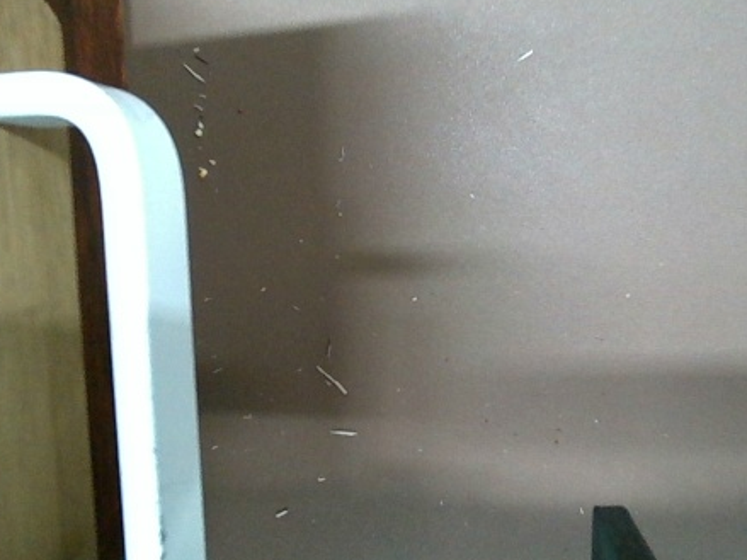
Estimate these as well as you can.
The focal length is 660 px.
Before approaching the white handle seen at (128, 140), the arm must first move 40 mm to the left and 89 mm up.
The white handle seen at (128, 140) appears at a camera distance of 105 mm.
